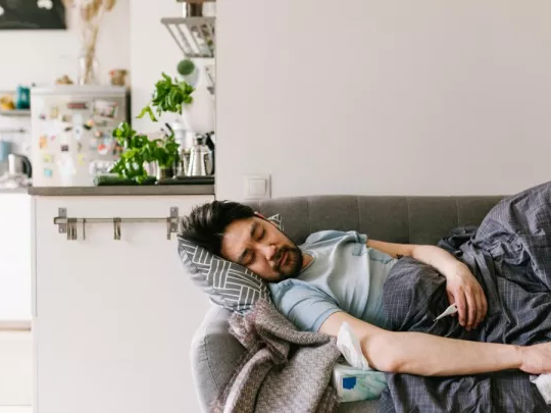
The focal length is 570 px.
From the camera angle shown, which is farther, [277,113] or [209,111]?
[209,111]

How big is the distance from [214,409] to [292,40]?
1.44 metres

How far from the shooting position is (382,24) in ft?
7.13

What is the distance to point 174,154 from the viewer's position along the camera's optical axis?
2.53m

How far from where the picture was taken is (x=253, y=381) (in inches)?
47.4

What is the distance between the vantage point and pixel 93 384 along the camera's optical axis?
2.15 m

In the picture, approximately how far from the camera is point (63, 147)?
172 inches

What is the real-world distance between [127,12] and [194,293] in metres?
3.25

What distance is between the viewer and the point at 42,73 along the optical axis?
15.3 ft

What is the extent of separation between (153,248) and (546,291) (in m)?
1.35

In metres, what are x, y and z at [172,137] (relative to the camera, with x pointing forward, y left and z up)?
(2.60, 0.47, 0.32)

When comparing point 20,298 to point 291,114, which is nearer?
point 291,114

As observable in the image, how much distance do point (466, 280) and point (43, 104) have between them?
12.5 ft

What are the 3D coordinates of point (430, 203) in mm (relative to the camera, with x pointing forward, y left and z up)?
(1988, -538, 11)

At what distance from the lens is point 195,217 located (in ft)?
5.26

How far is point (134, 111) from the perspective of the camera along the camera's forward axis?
440 centimetres

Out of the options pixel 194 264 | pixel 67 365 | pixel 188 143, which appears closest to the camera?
pixel 194 264

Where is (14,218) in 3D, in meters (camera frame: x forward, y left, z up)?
(4.16, 1.91, -0.09)

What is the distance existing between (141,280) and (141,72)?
104 inches

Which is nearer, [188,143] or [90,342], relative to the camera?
[90,342]

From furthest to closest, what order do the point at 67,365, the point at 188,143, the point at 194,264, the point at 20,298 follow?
1. the point at 20,298
2. the point at 188,143
3. the point at 67,365
4. the point at 194,264

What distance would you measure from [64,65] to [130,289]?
3.12 meters

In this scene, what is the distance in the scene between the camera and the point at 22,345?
12.4 ft
